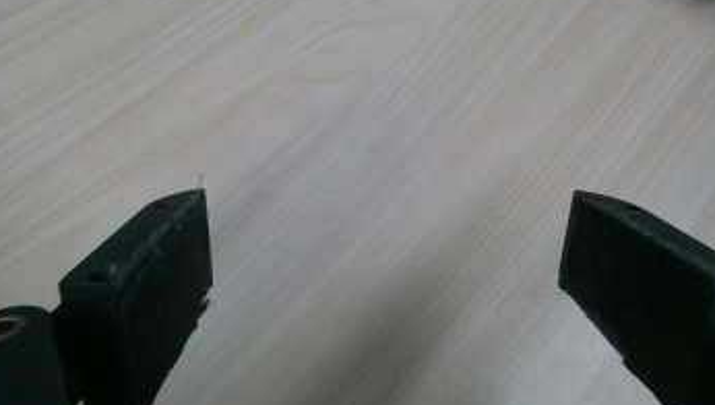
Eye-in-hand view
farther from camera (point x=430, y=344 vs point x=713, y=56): Point x=713, y=56.
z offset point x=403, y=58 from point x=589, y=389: 5 centimeters.
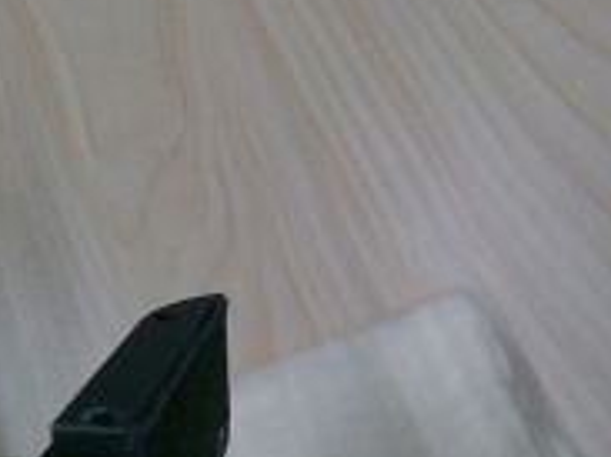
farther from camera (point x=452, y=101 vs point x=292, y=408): Point x=452, y=101.
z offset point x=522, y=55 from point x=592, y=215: 3 centimeters.
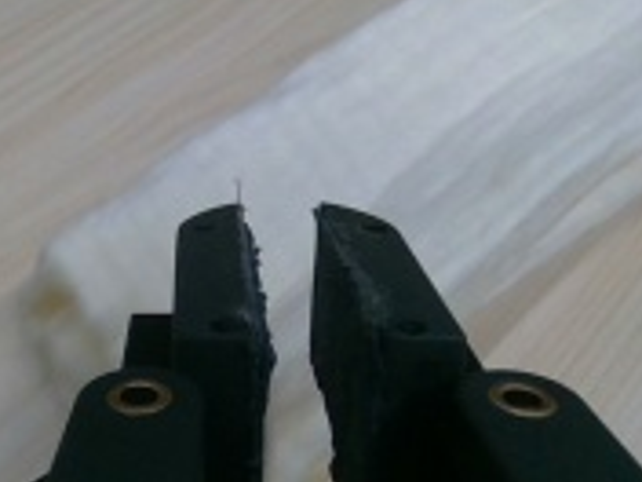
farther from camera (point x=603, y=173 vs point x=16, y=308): Point x=603, y=173.
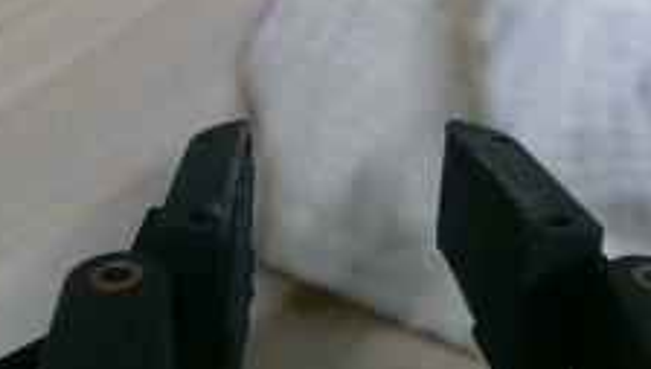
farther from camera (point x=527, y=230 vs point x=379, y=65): Point x=379, y=65.
